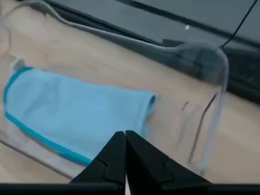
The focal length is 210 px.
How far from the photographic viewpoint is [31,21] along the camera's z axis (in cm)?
39.6

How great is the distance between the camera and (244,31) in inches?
60.06

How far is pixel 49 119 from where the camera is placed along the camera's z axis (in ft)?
0.846

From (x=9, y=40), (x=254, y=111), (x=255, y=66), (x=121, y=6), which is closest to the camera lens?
(x=254, y=111)

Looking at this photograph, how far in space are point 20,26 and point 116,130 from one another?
0.297 meters

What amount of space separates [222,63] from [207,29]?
1306mm

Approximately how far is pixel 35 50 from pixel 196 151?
30.2 cm

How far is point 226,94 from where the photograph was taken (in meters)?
0.317

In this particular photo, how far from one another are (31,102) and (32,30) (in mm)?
187

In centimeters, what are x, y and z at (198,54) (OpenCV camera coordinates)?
(10.4, -6.6, 34.4)

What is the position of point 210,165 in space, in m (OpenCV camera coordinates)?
(0.094, 0.081, 0.263)

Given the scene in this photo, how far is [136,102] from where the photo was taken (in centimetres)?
27.1

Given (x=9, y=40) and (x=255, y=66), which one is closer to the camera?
(x=255, y=66)

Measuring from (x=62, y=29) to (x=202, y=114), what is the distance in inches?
11.04

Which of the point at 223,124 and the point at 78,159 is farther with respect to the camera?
the point at 223,124

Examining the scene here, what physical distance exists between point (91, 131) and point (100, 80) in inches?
3.94

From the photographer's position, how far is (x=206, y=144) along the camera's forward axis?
27.7cm

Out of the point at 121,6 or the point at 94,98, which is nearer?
the point at 94,98

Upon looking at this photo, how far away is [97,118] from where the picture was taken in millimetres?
263

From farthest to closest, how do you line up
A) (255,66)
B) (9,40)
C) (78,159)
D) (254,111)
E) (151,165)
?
(9,40)
(255,66)
(254,111)
(78,159)
(151,165)

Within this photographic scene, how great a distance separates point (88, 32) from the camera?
38.1cm

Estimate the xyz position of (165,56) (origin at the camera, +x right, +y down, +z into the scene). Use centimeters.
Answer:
(5.3, -6.4, 33.8)

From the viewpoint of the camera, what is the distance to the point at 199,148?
27.4 centimetres
